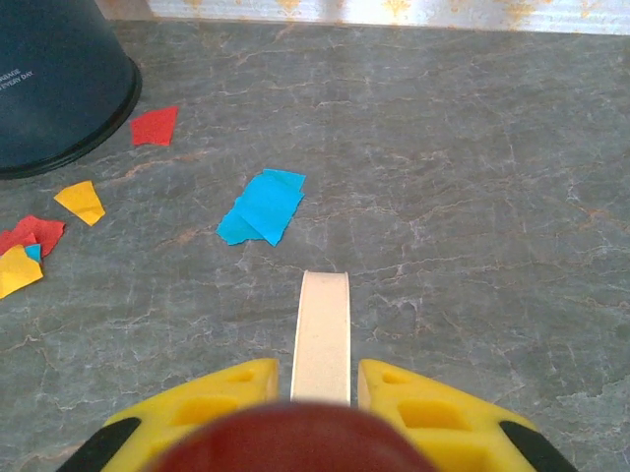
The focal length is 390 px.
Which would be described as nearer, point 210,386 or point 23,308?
point 210,386

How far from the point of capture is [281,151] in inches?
15.72

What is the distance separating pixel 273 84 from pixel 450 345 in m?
0.348

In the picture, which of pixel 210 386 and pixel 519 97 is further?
pixel 519 97

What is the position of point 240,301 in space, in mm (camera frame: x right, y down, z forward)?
(-65, 57, 318)

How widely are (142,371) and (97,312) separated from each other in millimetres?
72

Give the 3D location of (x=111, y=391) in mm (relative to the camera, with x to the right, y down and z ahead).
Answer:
(-158, 121, 291)

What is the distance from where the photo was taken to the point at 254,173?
1.273 feet

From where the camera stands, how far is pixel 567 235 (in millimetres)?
318

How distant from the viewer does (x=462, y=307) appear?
29.6 centimetres

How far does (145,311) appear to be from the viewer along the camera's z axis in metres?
0.322

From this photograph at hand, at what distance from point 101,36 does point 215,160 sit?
0.626 feet

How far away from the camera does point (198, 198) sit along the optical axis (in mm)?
379

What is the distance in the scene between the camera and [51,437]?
27.8cm

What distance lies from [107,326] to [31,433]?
0.086m

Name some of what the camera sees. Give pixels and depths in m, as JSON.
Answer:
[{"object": "bin", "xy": [49, 79], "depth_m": 0.365}]

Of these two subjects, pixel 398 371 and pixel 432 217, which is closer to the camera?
pixel 398 371

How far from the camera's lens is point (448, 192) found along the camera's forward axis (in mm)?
352
